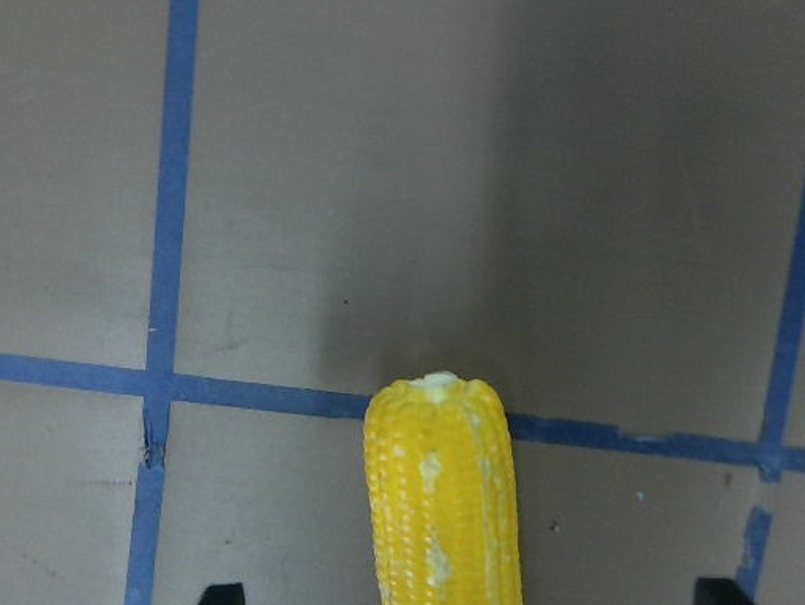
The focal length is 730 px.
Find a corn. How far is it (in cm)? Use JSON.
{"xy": [439, 468], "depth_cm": 23.3}
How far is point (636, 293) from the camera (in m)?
0.277
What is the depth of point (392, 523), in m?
0.242
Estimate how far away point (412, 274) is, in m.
0.272
